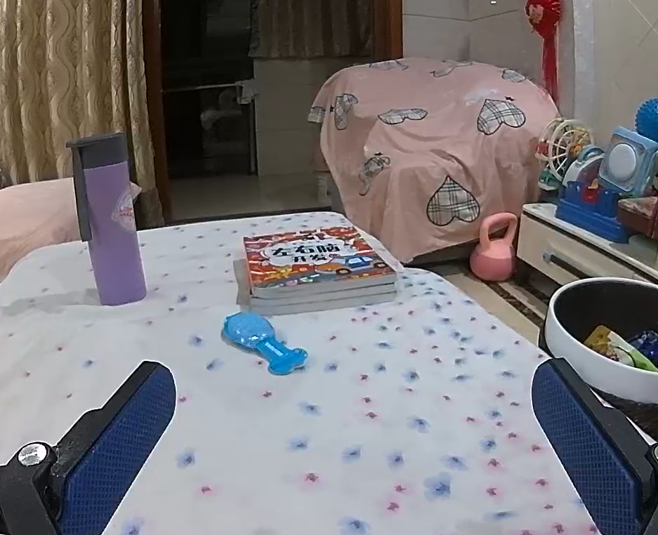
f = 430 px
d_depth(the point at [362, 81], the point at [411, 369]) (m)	1.66
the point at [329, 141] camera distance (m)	2.07
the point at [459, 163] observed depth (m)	1.51
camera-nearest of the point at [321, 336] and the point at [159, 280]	point at [321, 336]
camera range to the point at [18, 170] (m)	1.94
